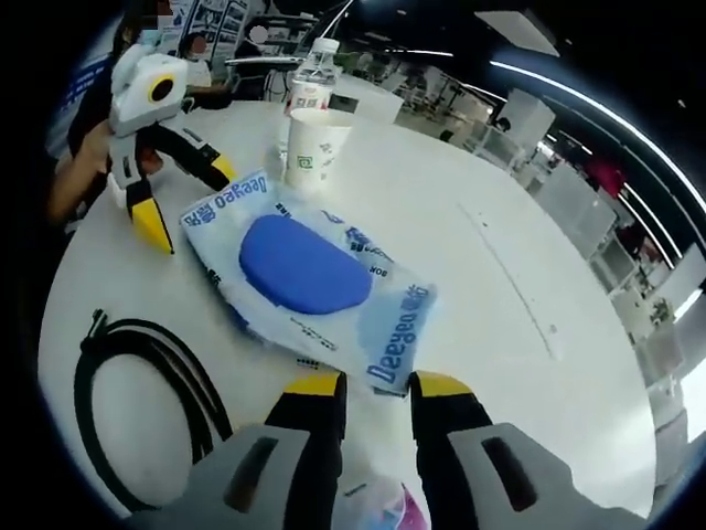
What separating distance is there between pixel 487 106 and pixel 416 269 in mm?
5011

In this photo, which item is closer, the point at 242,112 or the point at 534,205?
the point at 242,112

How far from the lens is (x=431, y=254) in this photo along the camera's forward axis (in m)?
0.251

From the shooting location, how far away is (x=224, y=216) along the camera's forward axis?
0.530 ft

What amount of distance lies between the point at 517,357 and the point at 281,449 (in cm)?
23.0

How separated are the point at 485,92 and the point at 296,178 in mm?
5222

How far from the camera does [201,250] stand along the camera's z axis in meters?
0.133

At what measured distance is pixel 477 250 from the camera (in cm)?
29.4

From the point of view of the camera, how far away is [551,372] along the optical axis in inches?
7.71

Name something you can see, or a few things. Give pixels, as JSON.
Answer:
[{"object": "packet", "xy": [381, 510]}]

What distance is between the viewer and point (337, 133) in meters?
0.197

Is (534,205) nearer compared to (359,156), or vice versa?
(359,156)

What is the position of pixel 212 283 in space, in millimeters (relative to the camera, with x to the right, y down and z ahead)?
(-119, 10, 143)

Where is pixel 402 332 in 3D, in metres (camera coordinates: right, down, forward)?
(0.018, 0.041, 0.147)

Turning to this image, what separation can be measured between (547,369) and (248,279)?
1.013 feet

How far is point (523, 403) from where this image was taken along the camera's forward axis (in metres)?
0.160

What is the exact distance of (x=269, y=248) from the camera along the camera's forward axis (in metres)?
0.159

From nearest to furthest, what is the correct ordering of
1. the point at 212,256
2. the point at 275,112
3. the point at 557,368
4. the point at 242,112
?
the point at 212,256
the point at 557,368
the point at 242,112
the point at 275,112
